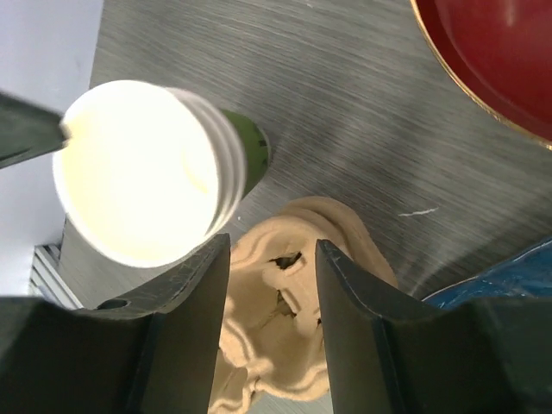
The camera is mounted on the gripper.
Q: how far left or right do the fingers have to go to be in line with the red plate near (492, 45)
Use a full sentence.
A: Measured sideways from the fingers, the position of the red plate near (492, 45) is 12.7 centimeters to the right.
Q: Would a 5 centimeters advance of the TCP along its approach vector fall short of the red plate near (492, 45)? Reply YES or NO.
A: YES
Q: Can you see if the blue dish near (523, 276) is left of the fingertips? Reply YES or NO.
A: NO
